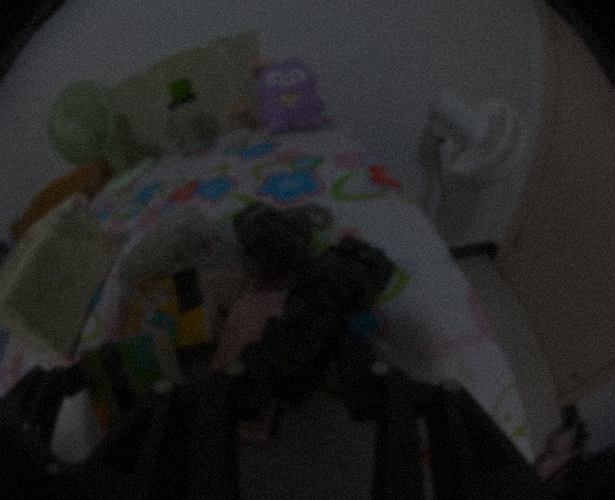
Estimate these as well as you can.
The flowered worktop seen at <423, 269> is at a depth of 16 centimeters.
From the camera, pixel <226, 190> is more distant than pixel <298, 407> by 19 centimeters.
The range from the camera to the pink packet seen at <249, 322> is 14 centimeters.
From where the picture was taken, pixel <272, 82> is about 41 centimeters away.
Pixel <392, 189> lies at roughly 24 centimeters from the camera.
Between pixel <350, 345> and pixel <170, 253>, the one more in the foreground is pixel <350, 345>.
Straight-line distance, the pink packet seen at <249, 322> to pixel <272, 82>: 51 centimeters.
